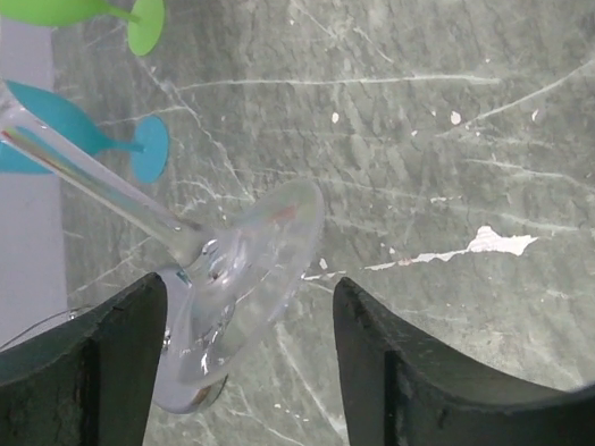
(1) Depth of the spot at pixel (592, 293) from the viewer?
Solution: approx. 26.6 cm
(2) From the camera, how far is the spot at pixel (392, 240)?
Solution: approx. 34.4 cm
(3) Could you check which is nearer to the camera, the spot at pixel (251, 131) or the spot at pixel (544, 7)?
Solution: the spot at pixel (544, 7)
(4) How far are the spot at pixel (544, 7) and the spot at pixel (392, 240) from each other?
Solution: approx. 16.4 cm
(5) What's the depth of the spot at pixel (588, 186) in this frame?
Solution: approx. 26.9 cm
